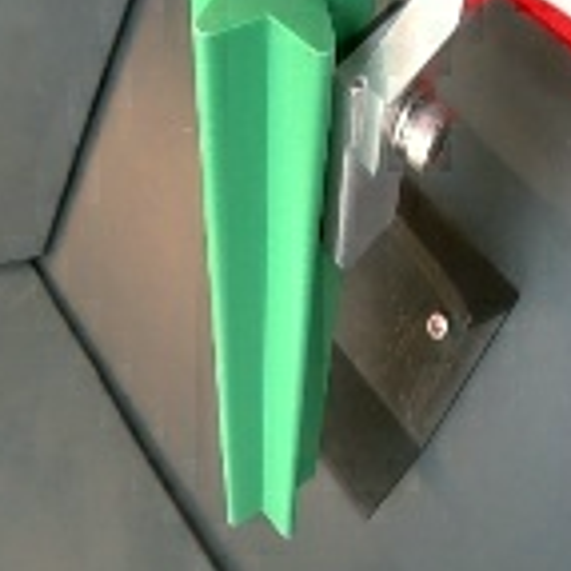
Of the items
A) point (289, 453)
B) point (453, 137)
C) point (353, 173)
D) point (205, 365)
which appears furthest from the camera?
point (205, 365)

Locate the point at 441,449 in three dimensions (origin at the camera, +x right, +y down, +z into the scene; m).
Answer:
(0.080, 0.064, 0.321)

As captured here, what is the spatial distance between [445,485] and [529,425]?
5.0 cm

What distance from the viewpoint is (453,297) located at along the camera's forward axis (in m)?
0.245

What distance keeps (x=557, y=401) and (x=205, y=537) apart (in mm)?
237

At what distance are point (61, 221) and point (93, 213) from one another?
0.125 feet

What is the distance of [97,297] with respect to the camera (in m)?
0.463

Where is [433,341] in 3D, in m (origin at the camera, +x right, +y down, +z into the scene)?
(0.074, 0.021, 0.313)

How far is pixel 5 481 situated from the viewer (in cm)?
42.9

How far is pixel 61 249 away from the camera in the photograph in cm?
48.3

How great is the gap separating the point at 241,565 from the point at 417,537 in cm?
12.6

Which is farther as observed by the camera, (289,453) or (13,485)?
(13,485)

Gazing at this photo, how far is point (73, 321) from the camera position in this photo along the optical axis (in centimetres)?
47.9

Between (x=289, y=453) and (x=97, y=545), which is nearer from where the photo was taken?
(x=289, y=453)

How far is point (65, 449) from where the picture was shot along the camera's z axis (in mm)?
436

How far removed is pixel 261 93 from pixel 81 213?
376 millimetres

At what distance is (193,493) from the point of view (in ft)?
1.380

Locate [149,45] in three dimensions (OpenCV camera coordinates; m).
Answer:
(-0.091, -0.120, 0.418)

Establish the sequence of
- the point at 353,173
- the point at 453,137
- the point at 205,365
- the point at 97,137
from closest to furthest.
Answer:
the point at 353,173 < the point at 453,137 < the point at 205,365 < the point at 97,137

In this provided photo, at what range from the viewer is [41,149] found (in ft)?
1.495

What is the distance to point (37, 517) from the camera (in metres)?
0.418

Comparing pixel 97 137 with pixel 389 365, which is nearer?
pixel 389 365

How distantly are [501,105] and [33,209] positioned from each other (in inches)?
13.57
